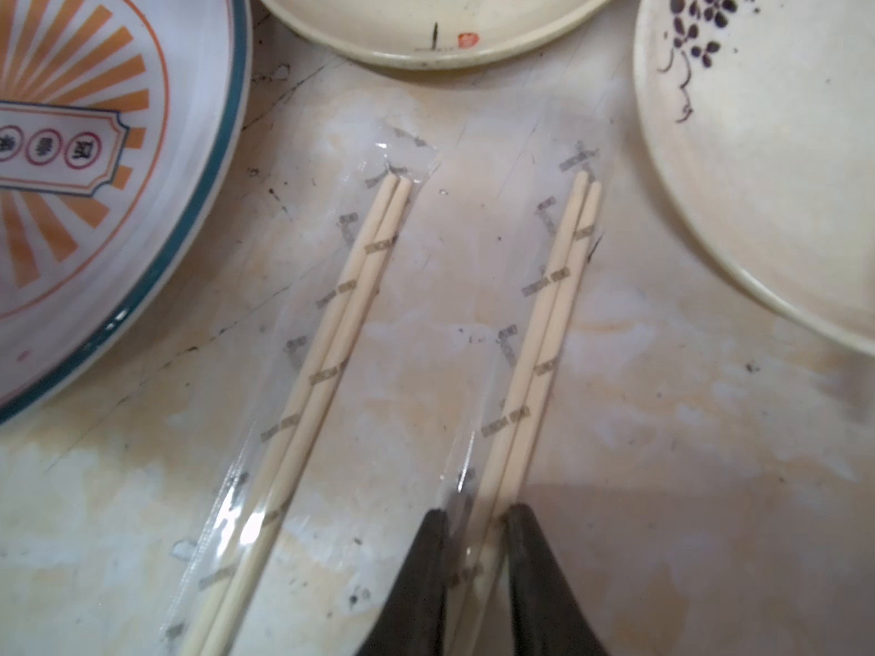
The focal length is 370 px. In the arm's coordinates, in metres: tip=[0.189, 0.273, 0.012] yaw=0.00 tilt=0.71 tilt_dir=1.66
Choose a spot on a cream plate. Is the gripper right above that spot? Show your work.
Cream plate: at (813, 109)
Where the gripper would land: (478, 536)
Offset right in the image: about 0.105 m
Offset up in the image: about 0.117 m
Image right, in the arm's axes = (cos(yaw), sin(yaw)) = (cos(0.00), sin(0.00)) = (1.000, 0.000)
Image up, in the arm's axes = (-sin(yaw), cos(yaw)) = (0.000, 1.000)
Move = offset right * image right + offset up * image up = 0.105 * (1.000, 0.000) + 0.117 * (0.000, 1.000) = (0.105, 0.117) m
Target = tip + move = (0.189, 0.273) + (0.105, 0.117) = (0.294, 0.390) m
Distance to move = sqrt(0.105^2 + 0.117^2) = 0.157 m
Lined up (within 0.02 m)? 0.157 >= 0.02, so no
